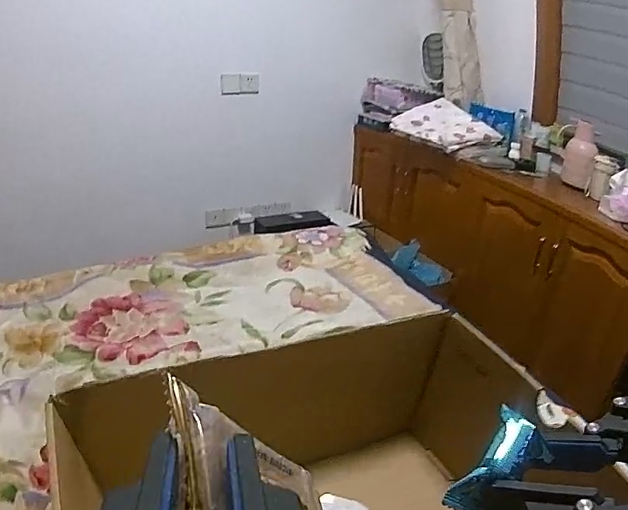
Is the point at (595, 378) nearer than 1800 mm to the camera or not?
yes

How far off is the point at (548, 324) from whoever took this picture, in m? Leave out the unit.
1.461

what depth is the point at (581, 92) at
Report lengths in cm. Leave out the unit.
164.5

